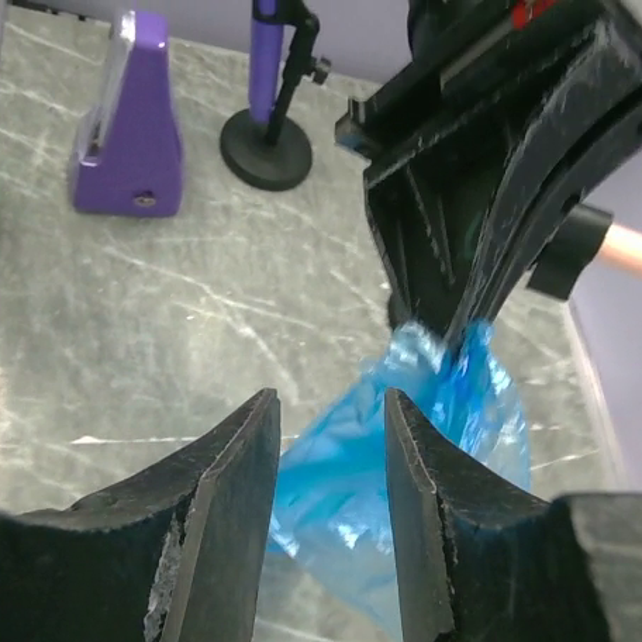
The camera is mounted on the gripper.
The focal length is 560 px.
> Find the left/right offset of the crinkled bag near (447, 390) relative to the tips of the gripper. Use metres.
right 0.038 metres
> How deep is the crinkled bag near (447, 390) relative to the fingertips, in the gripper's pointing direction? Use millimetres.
25 millimetres
